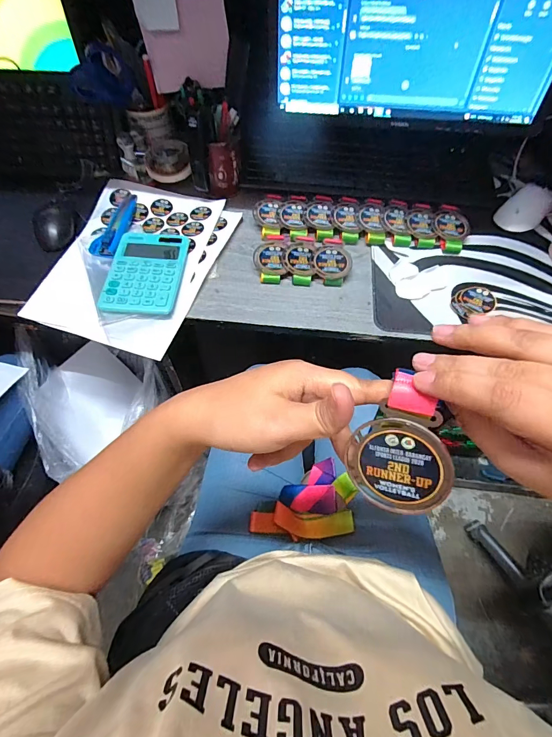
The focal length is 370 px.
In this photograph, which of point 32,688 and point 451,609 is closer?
point 32,688

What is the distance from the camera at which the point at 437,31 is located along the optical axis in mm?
530

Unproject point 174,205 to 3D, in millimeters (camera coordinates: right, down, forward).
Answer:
(-172, -278, 628)

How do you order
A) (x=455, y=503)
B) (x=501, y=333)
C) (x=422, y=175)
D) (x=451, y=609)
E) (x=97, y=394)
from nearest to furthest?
(x=501, y=333) < (x=451, y=609) < (x=422, y=175) < (x=97, y=394) < (x=455, y=503)

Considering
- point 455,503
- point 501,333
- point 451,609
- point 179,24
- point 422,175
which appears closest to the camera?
point 501,333

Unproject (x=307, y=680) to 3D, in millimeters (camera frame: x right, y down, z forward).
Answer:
(21, 208, 246)

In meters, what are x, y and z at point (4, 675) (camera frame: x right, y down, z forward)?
(-0.156, 0.176, 0.211)

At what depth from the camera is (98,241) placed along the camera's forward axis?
0.556 m

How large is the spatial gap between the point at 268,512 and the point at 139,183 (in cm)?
58.4

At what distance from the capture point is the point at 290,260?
54.7 cm

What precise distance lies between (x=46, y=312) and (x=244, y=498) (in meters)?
0.379

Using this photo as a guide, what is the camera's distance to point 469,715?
0.214m

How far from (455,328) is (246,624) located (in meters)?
0.254

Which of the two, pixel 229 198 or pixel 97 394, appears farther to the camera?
pixel 97 394

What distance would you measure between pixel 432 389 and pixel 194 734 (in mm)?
220

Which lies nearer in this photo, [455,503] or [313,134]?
[313,134]

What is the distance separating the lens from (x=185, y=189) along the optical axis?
0.662 meters

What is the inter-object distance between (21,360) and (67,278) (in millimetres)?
229

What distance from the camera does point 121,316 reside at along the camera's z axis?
0.499 m

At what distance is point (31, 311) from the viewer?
0.508 m

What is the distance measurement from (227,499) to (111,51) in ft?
2.309

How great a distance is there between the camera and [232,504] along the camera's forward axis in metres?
0.515

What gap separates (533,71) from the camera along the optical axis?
54.7cm
